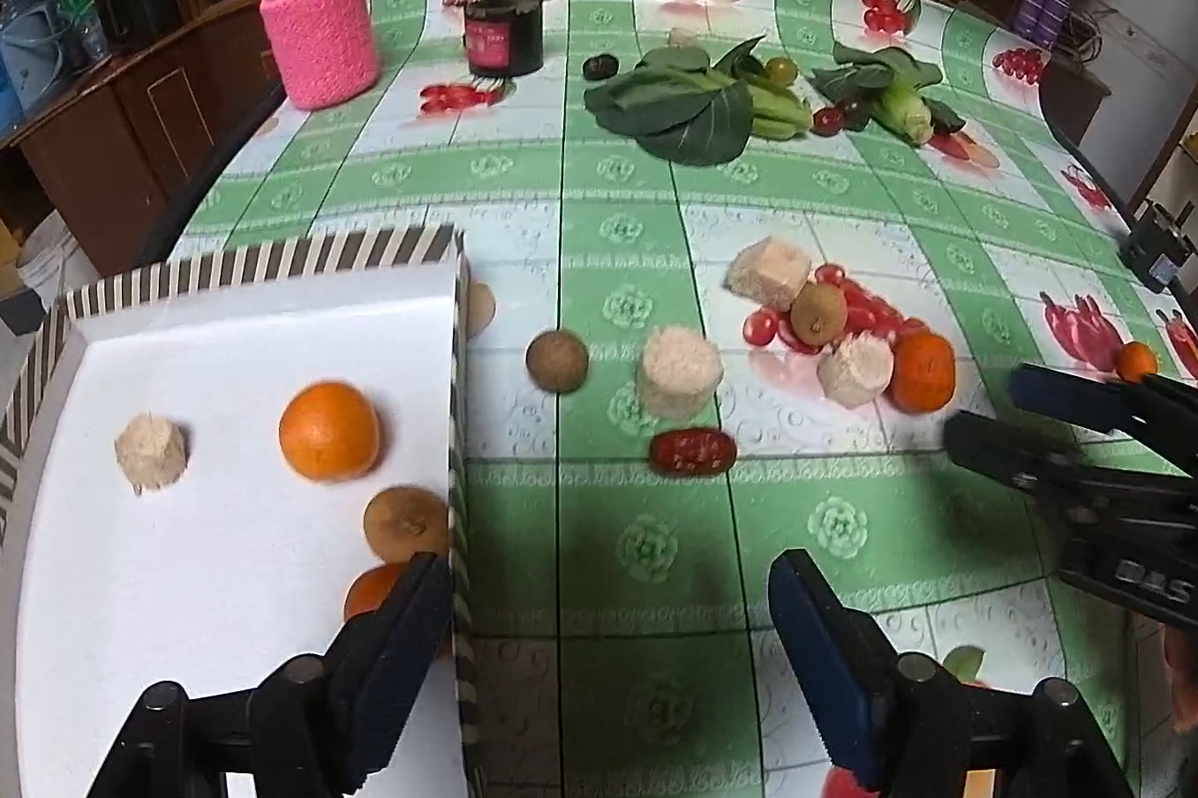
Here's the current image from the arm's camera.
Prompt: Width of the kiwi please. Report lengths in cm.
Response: Around 2.2 centimeters, I'd say.

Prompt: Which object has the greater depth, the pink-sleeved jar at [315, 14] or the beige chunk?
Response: That would be the pink-sleeved jar.

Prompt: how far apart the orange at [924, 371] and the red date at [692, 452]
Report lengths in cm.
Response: Roughly 9.6 centimeters in a straight line.

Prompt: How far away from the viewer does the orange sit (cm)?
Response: I'd estimate 17.9 centimeters.

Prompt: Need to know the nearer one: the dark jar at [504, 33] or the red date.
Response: Should be the red date.

